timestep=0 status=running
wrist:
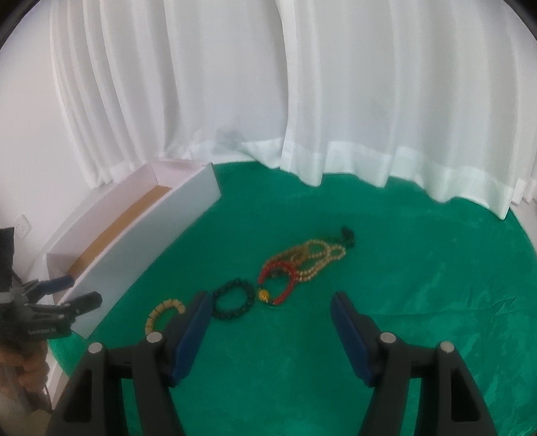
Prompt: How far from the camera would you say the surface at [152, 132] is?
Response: 27.9 in.

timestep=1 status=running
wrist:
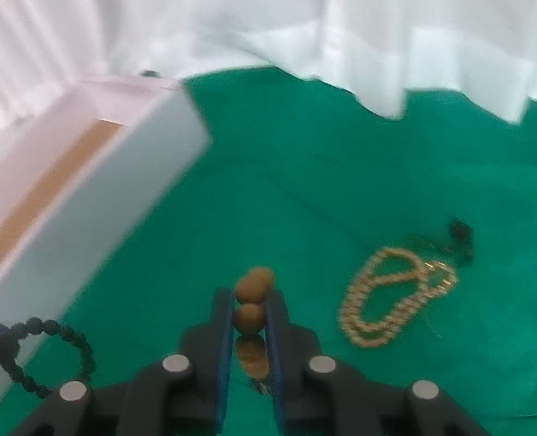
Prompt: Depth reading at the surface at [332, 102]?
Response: 17.2 in.

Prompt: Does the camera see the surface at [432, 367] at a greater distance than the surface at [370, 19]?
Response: No.

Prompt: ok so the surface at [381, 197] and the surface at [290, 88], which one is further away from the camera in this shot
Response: The surface at [290, 88].

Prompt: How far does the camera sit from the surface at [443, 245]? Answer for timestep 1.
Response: 11.0 in.

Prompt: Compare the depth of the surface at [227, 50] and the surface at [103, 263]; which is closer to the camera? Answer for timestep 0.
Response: The surface at [103, 263].

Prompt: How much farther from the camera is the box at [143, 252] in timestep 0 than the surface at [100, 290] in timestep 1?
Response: 2.1 in.

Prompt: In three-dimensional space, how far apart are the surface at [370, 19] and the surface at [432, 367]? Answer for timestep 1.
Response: 14.0 in.

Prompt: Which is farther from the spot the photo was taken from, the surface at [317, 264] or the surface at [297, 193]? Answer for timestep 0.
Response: The surface at [297, 193].

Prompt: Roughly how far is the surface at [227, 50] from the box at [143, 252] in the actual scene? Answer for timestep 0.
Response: 21.6 in.

